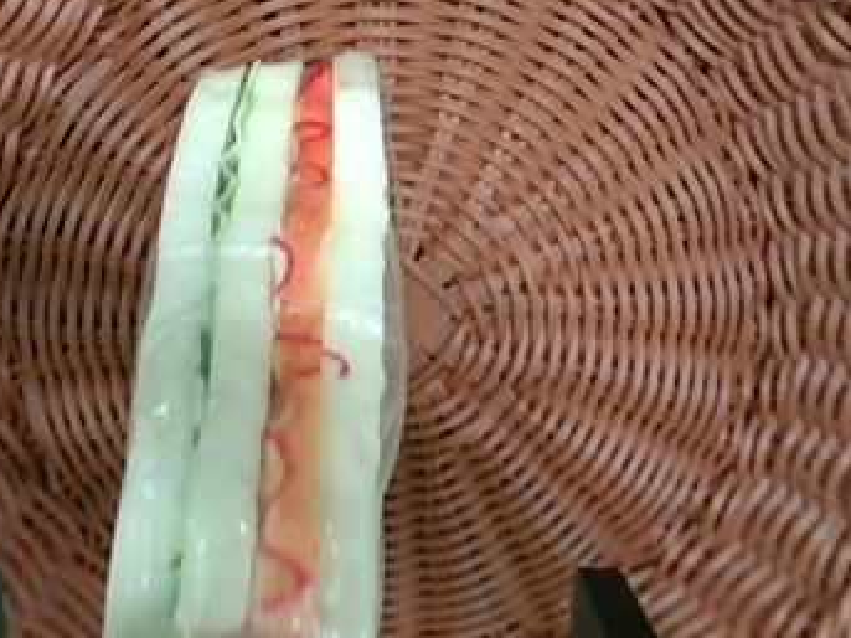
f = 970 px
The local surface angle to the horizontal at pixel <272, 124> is 41 deg.
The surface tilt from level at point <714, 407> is 12 deg.
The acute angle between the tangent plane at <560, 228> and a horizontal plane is 9 deg.
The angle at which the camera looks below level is 77 deg.
